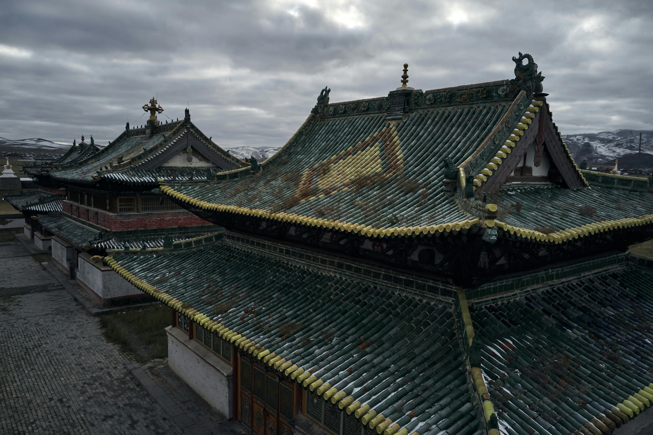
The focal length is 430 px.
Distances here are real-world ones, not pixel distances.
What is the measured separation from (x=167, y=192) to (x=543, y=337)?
11196mm

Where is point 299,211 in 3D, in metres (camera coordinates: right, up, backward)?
(-0.67, 0.14, -10.41)

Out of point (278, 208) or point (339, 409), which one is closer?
point (339, 409)

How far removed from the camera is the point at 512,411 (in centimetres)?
646

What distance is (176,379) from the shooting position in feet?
54.7

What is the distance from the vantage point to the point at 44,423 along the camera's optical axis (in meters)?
14.2

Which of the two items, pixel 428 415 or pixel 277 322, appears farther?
pixel 277 322

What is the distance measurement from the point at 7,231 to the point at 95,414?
4752 cm

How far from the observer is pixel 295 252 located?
39.1 feet

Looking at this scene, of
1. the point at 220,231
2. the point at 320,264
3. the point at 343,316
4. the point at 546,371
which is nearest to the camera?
the point at 546,371

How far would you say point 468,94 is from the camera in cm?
1145

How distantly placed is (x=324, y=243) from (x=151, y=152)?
775 inches

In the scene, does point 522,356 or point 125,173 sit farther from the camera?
point 125,173

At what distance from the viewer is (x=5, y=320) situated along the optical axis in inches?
934

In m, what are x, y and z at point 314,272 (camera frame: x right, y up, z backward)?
(-0.33, -1.46, -11.36)

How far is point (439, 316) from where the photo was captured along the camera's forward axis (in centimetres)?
828

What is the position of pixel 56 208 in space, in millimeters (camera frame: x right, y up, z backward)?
(-23156, 795, -36500)

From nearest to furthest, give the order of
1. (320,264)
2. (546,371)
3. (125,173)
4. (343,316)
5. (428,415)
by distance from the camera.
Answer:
(428,415), (546,371), (343,316), (320,264), (125,173)

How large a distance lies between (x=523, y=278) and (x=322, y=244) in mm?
4819

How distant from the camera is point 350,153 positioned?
13.0m

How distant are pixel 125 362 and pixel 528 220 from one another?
17.8 metres

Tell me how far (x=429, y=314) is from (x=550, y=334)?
253cm

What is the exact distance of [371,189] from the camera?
1052 cm
